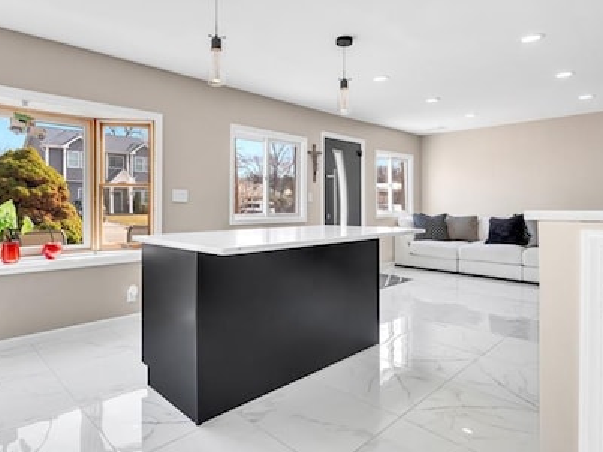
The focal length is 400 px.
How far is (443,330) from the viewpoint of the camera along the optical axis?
3661mm

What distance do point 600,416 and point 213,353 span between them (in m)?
1.49

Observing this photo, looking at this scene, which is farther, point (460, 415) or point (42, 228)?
point (42, 228)

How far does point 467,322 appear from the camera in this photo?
12.8ft

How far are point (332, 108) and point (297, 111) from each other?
553 millimetres

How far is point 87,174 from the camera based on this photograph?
335 cm

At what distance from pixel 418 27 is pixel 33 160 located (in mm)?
3236

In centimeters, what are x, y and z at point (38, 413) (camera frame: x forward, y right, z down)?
(198, -137, 97)

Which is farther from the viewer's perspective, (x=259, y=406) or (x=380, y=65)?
(x=380, y=65)

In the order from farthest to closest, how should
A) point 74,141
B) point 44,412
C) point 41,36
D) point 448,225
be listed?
1. point 448,225
2. point 74,141
3. point 41,36
4. point 44,412

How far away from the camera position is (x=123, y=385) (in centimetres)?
235

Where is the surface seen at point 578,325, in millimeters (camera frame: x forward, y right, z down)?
(1303, 797, 283)

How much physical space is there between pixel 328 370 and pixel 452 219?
4.85 m

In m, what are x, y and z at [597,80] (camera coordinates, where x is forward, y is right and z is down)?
(4.49, 3.07, -1.56)

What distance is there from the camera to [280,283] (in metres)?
2.39

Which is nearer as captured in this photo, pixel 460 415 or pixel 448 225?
pixel 460 415

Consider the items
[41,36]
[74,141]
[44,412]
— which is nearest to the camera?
[44,412]

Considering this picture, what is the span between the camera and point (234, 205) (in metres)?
4.42

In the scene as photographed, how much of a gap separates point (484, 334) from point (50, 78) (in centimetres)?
410

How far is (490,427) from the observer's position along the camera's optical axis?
7.07 ft

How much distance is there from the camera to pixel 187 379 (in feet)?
6.70

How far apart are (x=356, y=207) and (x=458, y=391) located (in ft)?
13.2

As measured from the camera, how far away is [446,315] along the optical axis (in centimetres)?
414
